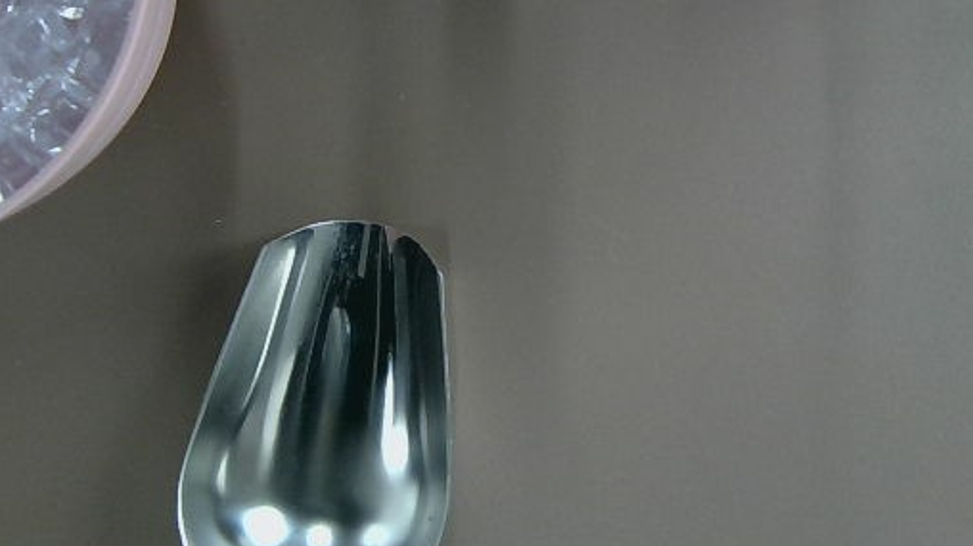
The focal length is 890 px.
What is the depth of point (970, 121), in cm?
35.2
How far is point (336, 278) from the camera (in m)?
0.340
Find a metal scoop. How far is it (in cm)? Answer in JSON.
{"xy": [315, 476], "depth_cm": 33.2}
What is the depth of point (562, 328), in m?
0.355
